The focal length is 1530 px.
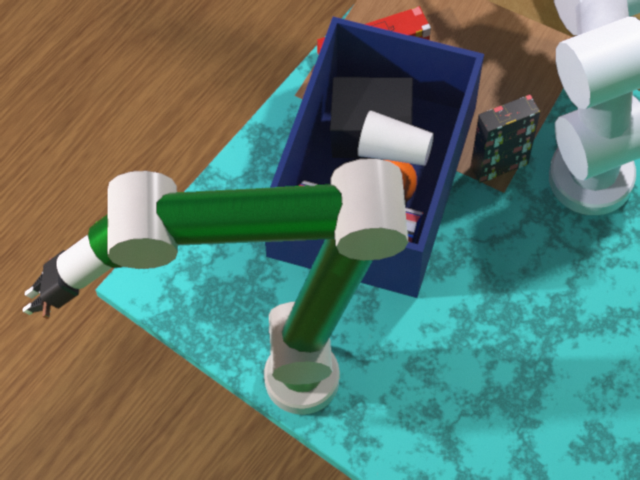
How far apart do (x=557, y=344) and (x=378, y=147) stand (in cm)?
42.9

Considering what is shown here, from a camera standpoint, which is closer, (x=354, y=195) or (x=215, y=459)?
(x=354, y=195)

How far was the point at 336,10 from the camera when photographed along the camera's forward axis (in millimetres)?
3730

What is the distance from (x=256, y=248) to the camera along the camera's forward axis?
2554 mm

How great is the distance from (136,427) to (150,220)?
136.8 centimetres

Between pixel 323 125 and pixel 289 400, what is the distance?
0.523m

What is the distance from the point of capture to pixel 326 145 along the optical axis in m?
2.638

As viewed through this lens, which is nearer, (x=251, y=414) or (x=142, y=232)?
(x=142, y=232)

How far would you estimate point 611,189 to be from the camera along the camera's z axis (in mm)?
2559

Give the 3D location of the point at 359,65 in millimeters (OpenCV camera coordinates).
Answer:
(68, -301, 2644)

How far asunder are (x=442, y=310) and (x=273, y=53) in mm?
1339

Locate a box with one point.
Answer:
(504,138)

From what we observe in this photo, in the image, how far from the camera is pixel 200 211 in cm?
195.4

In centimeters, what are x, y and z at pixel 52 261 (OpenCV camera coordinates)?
(-36.5, 2.9, 209.4)

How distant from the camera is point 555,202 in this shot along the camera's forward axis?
2.589 m

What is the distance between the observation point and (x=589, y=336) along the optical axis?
2477 millimetres

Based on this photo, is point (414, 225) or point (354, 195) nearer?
point (354, 195)

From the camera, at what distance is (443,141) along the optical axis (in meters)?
2.640
